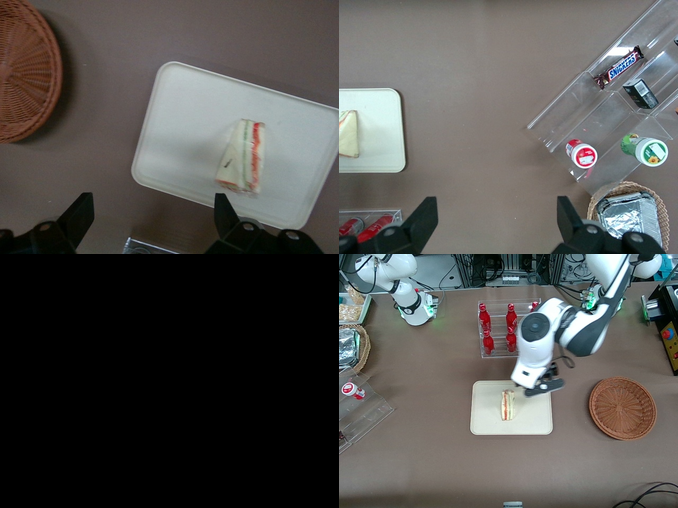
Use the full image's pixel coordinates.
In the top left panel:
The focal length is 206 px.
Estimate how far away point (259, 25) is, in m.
0.381
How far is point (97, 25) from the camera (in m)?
0.408
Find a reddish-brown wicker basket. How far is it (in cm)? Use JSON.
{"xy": [24, 74], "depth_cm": 42.5}
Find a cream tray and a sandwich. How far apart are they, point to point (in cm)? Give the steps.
Cream tray: at (185, 133), depth ≈ 42.2 cm
Sandwich: at (244, 155), depth ≈ 39.9 cm
Gap in the image plane ≈ 12.2 cm
Depth gap = 42.2 − 39.9 = 2.3 cm
Straight-line distance = √(gap in the image plane² + depth gap²) = √(12.2² + 2.3²) = 12.4 cm
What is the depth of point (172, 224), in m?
0.455
